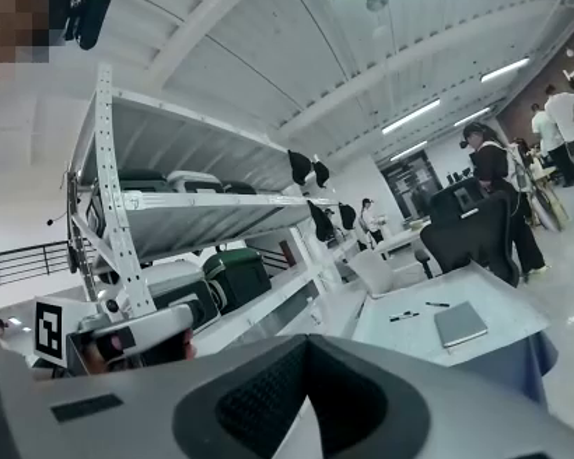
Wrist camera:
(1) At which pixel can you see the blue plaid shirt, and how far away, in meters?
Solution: This photo doesn't show any blue plaid shirt.
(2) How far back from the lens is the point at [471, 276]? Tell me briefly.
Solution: Approximately 0.80 metres.
